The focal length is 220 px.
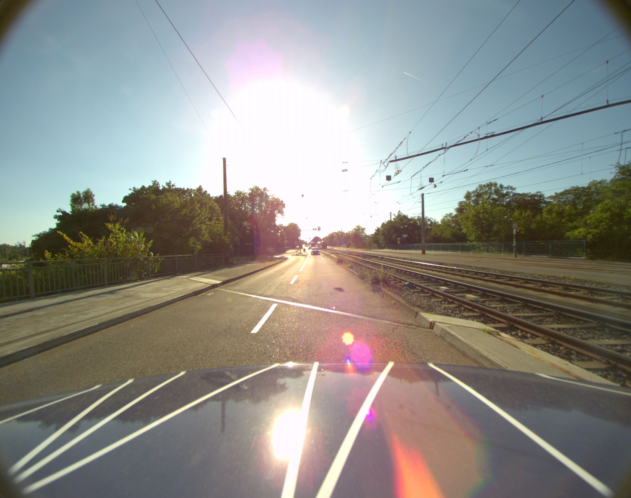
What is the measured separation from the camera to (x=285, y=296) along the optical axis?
8.06 meters

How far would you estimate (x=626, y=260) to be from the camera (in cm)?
1528

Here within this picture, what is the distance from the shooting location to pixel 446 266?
1549 cm

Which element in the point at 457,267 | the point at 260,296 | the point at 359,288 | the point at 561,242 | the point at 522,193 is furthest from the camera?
the point at 522,193

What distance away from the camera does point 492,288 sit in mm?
7520

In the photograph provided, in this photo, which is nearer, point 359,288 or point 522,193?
point 359,288

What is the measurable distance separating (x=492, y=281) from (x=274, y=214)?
52168mm

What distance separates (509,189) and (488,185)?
147 inches

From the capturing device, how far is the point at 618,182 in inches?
1221

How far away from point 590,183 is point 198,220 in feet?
263

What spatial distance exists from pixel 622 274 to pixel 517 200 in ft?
154

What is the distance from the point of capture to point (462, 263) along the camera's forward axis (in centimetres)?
1788

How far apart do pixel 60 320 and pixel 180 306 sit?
2.53 m

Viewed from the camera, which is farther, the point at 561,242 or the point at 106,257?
the point at 561,242

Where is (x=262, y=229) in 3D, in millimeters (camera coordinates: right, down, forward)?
(-14485, -5862, 59048)

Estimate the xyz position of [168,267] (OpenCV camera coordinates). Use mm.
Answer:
(-11060, 1218, 16480)

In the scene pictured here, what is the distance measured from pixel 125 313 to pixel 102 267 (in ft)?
17.8

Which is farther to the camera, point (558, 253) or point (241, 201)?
point (241, 201)

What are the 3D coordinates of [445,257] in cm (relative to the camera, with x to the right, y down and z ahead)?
(1444, 66, 2489)

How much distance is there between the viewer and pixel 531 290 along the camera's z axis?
7.74m

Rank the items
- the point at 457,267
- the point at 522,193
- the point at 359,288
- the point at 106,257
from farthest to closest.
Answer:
the point at 522,193 → the point at 457,267 → the point at 106,257 → the point at 359,288

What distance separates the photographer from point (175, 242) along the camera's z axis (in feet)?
56.8

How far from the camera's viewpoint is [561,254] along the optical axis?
756 inches
